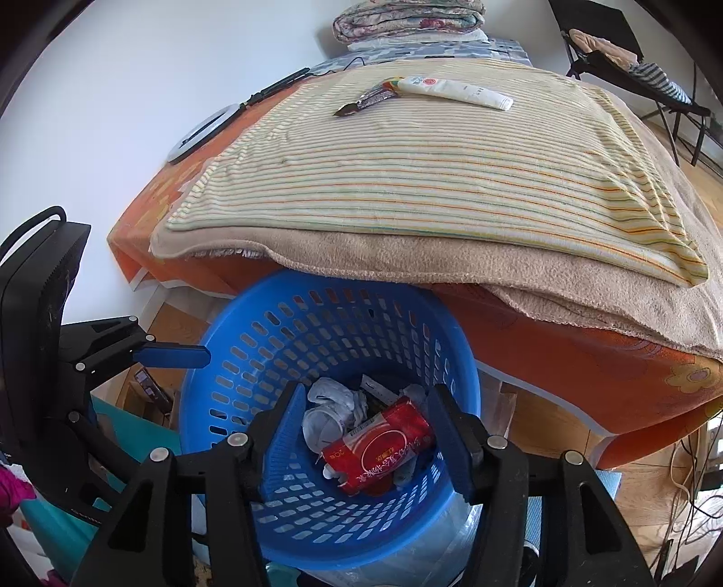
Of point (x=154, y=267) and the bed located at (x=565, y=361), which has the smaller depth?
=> bed located at (x=565, y=361)
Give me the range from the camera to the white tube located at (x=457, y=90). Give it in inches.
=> 8.8
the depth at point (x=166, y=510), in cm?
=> 4.3
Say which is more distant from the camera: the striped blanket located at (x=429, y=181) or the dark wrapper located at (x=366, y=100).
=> dark wrapper
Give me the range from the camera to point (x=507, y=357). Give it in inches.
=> 9.1
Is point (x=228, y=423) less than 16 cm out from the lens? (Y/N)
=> N
